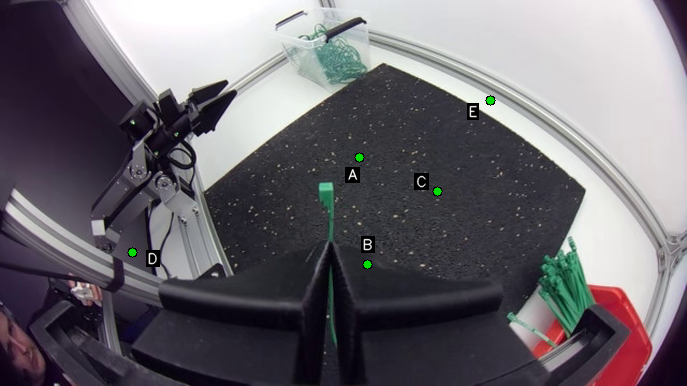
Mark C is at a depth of 38.1 cm.
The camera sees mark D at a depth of 108.0 cm.
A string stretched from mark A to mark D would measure 151.2 cm.
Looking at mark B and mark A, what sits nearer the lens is mark B.
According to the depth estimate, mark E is 46.5 cm from the camera.
